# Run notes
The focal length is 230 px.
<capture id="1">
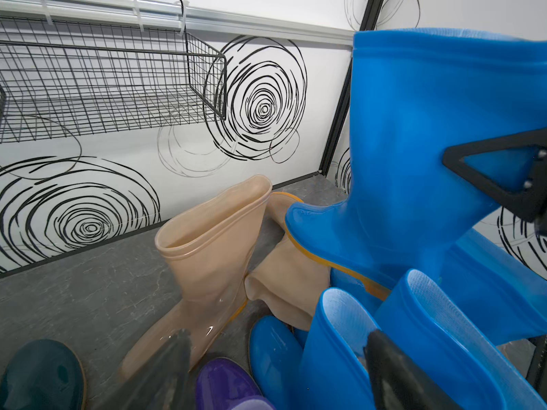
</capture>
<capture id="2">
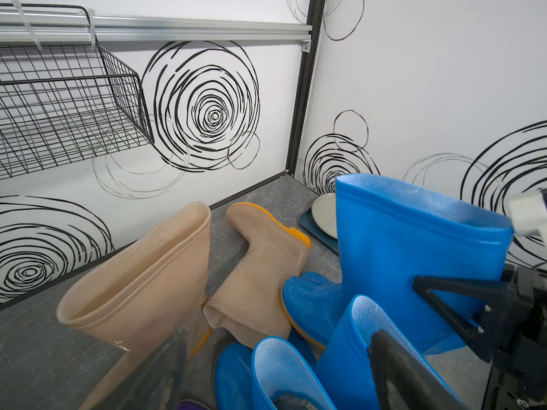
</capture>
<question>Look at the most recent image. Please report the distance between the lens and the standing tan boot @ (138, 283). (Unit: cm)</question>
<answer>The distance from the camera to the standing tan boot @ (138, 283) is 23.1 centimetres.</answer>
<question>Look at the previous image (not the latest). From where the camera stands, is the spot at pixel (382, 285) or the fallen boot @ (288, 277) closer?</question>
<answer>The nearer to the camera, of the spot at pixel (382, 285) and the fallen boot @ (288, 277), is the spot at pixel (382, 285).</answer>
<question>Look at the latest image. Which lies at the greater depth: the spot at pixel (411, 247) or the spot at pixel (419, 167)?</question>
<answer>Of the pair the spot at pixel (411, 247) and the spot at pixel (419, 167), the one farther out is the spot at pixel (419, 167).</answer>
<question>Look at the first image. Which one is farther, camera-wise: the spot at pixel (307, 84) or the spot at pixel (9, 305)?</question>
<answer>Comparing the spot at pixel (307, 84) with the spot at pixel (9, 305), the object at greater depth is the spot at pixel (307, 84).</answer>
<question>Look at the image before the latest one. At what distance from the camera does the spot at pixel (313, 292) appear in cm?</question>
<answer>The camera is separated from the spot at pixel (313, 292) by 43.1 centimetres.</answer>
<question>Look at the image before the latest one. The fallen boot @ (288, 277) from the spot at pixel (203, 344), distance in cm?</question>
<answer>The distance from the fallen boot @ (288, 277) to the spot at pixel (203, 344) is 18.0 centimetres.</answer>
